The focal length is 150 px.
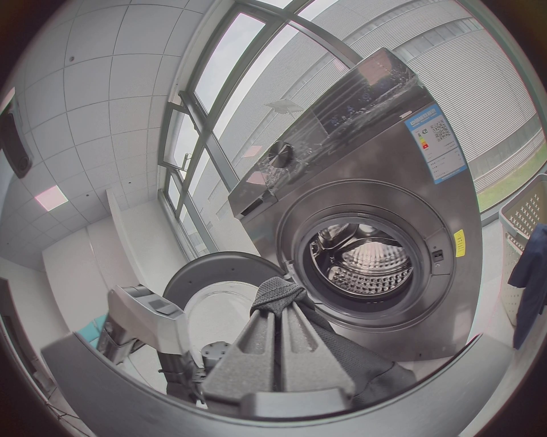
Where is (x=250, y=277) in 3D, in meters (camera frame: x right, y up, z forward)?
(-0.068, -0.172, 0.405)

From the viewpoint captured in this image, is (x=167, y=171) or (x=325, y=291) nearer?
(x=325, y=291)

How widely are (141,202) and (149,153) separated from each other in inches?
67.76

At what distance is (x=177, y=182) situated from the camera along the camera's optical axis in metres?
2.58

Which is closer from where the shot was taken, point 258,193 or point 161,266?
point 258,193

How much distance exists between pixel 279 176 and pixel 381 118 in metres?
0.23

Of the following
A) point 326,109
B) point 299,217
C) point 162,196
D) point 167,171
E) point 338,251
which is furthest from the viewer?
point 162,196

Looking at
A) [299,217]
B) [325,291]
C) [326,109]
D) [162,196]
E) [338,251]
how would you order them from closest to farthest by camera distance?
[326,109], [299,217], [325,291], [338,251], [162,196]

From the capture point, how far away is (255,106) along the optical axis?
114.9 centimetres

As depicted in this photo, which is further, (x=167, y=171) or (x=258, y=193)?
(x=167, y=171)

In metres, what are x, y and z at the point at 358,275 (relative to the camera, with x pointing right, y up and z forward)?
(0.364, -0.247, 0.557)

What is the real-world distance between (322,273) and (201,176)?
2.19 metres

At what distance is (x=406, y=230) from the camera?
0.22m

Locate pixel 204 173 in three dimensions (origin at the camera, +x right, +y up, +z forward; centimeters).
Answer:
(-99.3, 65.1, 196.8)

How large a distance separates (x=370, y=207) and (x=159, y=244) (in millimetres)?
4101

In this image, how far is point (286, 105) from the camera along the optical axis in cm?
99.2

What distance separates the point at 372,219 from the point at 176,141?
3021 millimetres

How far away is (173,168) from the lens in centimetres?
244.0

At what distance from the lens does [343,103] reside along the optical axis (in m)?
0.20

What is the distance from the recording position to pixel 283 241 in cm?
42.7

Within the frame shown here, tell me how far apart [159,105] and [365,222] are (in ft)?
8.76

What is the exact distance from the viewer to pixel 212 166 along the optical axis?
5.884 feet

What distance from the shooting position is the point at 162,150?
6.897 feet
